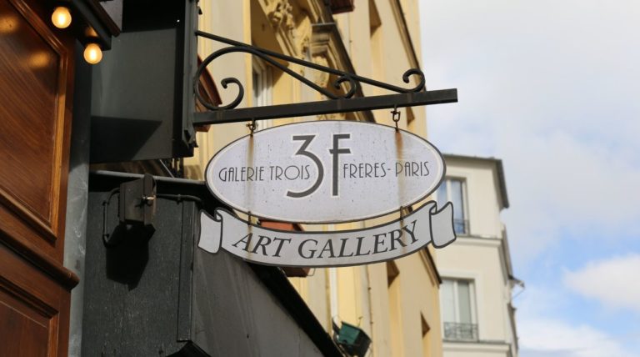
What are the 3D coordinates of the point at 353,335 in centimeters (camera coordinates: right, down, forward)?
(38, 175, 1395)

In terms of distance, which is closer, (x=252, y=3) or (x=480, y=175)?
(x=252, y=3)

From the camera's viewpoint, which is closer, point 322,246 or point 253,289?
point 322,246

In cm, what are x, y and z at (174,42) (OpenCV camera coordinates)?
(-84, -78, 725)

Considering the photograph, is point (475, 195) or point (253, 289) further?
point (475, 195)

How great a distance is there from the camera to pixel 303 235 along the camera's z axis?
21.6 ft

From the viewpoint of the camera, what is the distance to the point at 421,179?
22.0 feet

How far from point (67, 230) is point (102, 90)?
3.55 ft

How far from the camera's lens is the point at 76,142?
6684 millimetres

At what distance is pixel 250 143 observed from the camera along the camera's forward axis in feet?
22.8

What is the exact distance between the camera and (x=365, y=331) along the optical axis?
52.0 feet

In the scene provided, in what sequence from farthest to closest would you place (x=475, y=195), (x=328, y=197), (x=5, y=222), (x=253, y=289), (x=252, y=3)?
(x=475, y=195), (x=252, y=3), (x=253, y=289), (x=328, y=197), (x=5, y=222)

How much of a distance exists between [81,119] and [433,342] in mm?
16259

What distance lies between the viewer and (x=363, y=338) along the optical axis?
1399cm

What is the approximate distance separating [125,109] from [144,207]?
2.65ft

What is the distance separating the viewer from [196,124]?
276 inches

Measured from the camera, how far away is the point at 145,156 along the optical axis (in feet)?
23.0

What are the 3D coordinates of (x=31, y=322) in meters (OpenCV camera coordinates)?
(-1.34, 0.67, 5.81)

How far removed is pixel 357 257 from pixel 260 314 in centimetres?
185

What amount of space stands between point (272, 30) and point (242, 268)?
5.55 metres

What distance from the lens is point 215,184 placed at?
6770mm

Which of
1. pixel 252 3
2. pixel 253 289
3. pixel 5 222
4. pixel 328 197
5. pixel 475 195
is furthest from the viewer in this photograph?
pixel 475 195

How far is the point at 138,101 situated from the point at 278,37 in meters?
6.08
